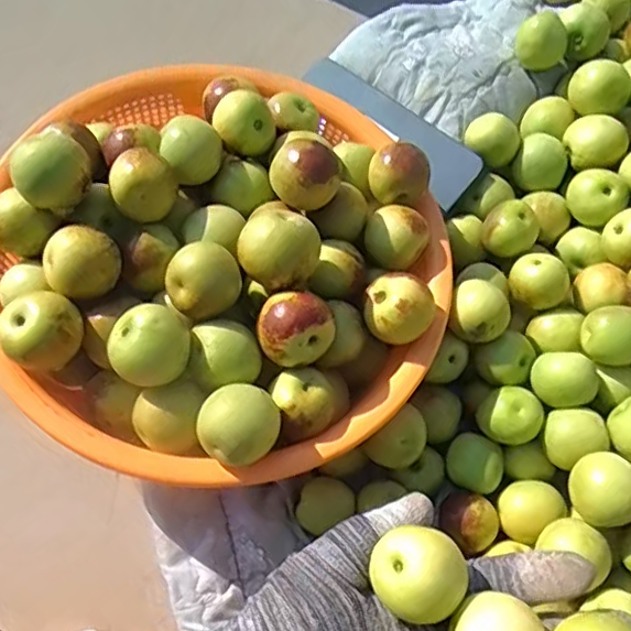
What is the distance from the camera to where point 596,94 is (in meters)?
0.448

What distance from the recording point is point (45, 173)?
1.067ft

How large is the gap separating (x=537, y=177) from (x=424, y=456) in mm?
207

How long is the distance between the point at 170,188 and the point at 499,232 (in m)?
0.205

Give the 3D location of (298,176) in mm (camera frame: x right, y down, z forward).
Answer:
(-9, -73, 350)

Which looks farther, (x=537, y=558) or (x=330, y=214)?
(x=330, y=214)

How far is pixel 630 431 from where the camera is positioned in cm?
36.7

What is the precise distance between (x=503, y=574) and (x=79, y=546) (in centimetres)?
64.8

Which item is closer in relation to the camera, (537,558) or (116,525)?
(537,558)

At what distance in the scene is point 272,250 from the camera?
32.8cm

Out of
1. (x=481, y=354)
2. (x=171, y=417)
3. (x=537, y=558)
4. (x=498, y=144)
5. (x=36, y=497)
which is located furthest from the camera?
(x=36, y=497)

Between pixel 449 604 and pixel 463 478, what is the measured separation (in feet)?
0.452

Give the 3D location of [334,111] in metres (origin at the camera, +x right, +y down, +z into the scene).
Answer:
(0.012, -0.135, 0.444)

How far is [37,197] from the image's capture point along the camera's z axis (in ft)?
1.091

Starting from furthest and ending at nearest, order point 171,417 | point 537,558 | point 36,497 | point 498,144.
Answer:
point 36,497, point 498,144, point 171,417, point 537,558

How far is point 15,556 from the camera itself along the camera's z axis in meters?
0.781

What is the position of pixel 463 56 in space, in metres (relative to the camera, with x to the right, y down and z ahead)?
(0.106, -0.186, 0.481)

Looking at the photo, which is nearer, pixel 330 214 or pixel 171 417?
pixel 171 417

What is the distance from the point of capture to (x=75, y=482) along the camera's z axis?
2.662 feet

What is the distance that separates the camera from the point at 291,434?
13.05 inches

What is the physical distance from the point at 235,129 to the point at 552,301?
215 millimetres

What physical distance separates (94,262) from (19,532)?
0.596m

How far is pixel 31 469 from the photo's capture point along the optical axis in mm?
808
